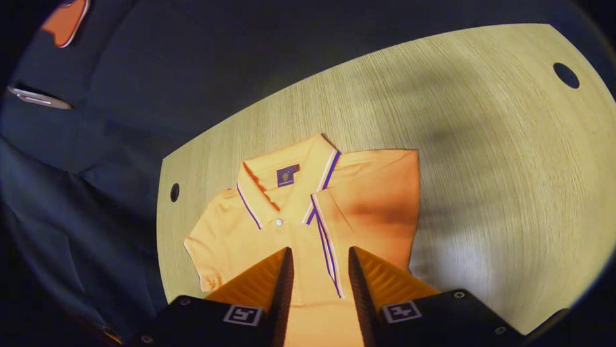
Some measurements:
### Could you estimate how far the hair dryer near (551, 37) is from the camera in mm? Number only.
Not in this picture

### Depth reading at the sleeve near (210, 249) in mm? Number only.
348

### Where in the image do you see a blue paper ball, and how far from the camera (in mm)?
Not in this picture

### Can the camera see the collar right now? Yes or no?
Yes

